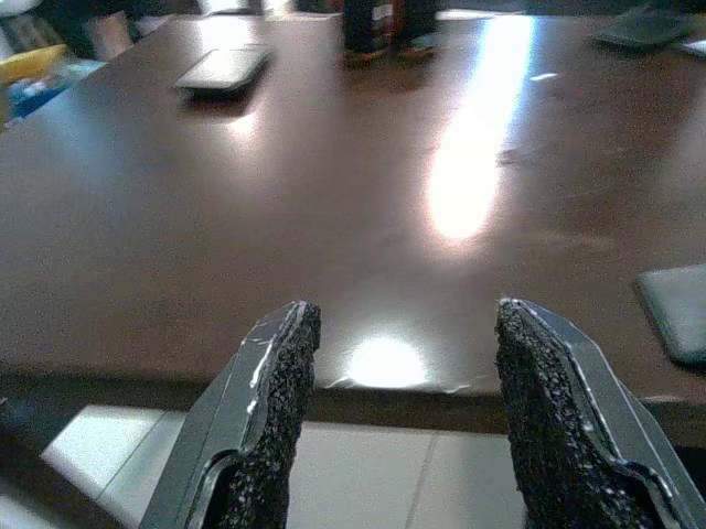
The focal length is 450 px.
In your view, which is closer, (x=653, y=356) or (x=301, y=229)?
(x=653, y=356)

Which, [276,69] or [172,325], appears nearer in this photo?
[172,325]

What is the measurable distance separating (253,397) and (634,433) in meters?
0.059

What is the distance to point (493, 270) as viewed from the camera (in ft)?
0.788

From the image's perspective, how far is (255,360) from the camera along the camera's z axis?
8.2cm

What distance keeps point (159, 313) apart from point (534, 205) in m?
0.231

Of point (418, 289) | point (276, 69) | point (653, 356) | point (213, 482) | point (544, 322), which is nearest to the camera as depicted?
point (213, 482)

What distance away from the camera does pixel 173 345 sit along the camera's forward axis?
0.214 metres

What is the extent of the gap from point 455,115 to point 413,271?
20.6cm

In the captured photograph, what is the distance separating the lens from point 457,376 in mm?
192

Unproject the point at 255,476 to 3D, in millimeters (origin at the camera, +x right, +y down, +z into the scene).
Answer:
(-14, 31, 66)

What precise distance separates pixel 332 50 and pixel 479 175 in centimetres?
31.4

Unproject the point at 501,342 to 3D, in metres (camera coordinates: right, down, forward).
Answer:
(0.035, 0.018, 0.104)

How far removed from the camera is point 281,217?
0.936ft

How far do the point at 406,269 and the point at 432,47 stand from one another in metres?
0.375

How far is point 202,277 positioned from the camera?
24.8 cm

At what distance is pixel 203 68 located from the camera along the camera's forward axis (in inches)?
18.07

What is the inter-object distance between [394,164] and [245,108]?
17.4 centimetres

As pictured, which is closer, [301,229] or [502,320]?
[502,320]

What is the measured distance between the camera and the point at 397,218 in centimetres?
28.0

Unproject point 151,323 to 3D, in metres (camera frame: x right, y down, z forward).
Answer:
(-0.099, 0.028, 0.225)

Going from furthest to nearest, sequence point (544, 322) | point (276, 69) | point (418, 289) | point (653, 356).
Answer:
1. point (276, 69)
2. point (418, 289)
3. point (653, 356)
4. point (544, 322)

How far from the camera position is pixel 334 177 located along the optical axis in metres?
0.319
